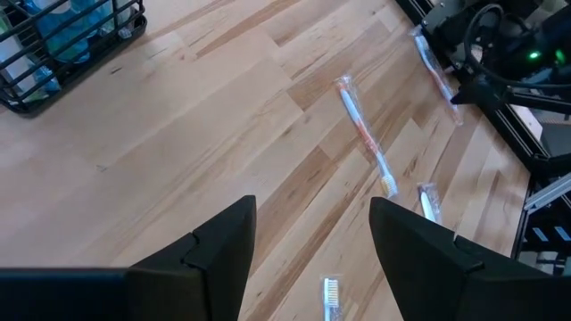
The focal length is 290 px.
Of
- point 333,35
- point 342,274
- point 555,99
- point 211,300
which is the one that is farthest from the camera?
point 555,99

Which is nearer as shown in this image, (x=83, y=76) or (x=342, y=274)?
(x=83, y=76)

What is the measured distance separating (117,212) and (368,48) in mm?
455

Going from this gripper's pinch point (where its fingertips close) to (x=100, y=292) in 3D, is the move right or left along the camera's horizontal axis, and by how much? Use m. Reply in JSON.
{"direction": "left", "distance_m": 0.033}

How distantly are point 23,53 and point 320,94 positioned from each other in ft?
1.061

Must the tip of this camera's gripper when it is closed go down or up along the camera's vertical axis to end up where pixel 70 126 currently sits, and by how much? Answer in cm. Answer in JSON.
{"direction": "up", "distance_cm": 5.4}

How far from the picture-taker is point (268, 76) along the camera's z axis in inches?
15.33

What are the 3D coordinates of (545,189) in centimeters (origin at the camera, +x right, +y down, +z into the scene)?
(54.1, 5.6, 59.9)

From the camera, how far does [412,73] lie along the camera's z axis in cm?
54.5

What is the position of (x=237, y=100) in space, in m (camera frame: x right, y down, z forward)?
(-0.061, -0.078, 0.358)

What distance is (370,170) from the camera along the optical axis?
1.400 feet

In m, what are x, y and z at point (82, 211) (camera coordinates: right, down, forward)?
(-0.183, 0.044, 0.255)

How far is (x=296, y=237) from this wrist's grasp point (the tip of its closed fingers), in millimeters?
244

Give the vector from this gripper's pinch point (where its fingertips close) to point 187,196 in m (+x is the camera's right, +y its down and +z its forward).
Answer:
(-0.113, 0.016, 0.190)

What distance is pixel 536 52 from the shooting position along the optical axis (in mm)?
395

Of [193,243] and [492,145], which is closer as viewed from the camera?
[193,243]

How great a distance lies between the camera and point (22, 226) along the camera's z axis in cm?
23.4

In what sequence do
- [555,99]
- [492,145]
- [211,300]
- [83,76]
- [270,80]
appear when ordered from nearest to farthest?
[211,300] → [83,76] → [270,80] → [555,99] → [492,145]

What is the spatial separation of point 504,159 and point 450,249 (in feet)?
2.284

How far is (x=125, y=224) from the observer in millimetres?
268

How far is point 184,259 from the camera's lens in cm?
6.1

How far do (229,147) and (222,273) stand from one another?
27.7 cm

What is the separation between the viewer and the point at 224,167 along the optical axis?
32.6 centimetres

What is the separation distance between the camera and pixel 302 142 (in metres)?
0.385

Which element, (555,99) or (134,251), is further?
(555,99)

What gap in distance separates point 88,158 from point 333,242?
28.2 cm

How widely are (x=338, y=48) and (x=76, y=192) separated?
15.93 inches
